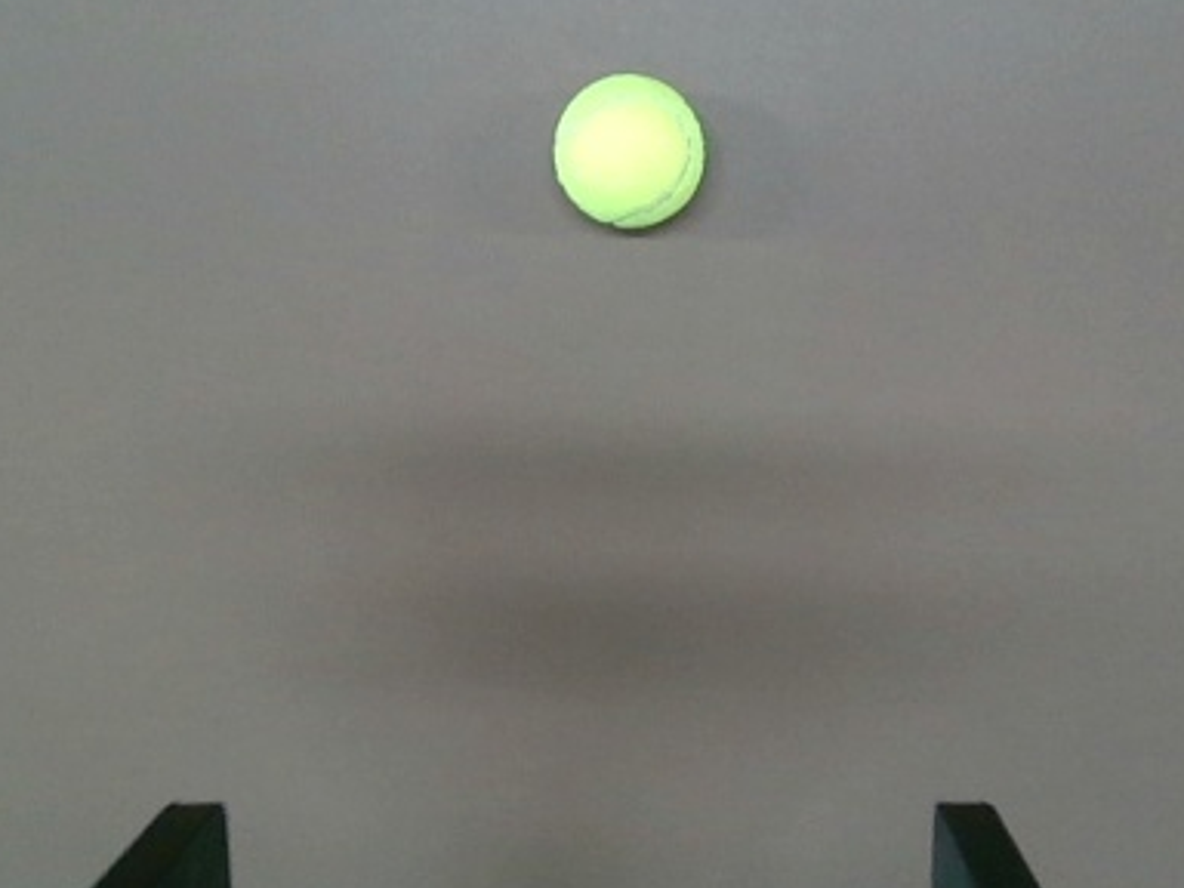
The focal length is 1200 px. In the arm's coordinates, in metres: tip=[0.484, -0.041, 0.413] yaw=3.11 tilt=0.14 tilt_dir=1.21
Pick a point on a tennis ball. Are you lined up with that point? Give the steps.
Tennis ball: at (627, 140)
Spot straight below the gripper: (677, 310)
Error right in the image ≈ -0.018 m
Error up in the image ≈ 0.081 m
Image right, in the arm's axes = (cos(yaw), sin(yaw)) = (cos(3.11), sin(3.11)) = (-1.000, 0.032)
Image up, in the arm's axes = (-sin(yaw), cos(yaw)) = (-0.032, -1.000)
Move = error right * image right + error up * image up = -0.018 * (-1.000, 0.032) + 0.081 * (-0.032, -1.000) = (0.015, -0.082) m
Goal = tip + move = (0.484, -0.041) + (0.015, -0.082) = (0.499, -0.123) m
Distance to move = sqrt(0.015^2 + (-0.082)^2) = 0.083 m
Lined up (within 0.02 m)? 0.083 >= 0.02, so no
